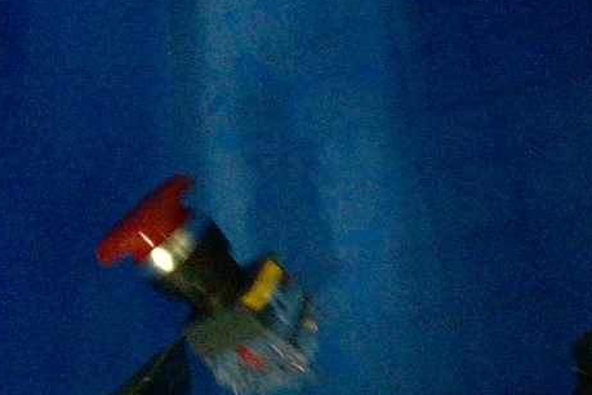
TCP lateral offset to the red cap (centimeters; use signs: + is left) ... +6.2
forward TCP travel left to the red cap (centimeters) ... 7.2
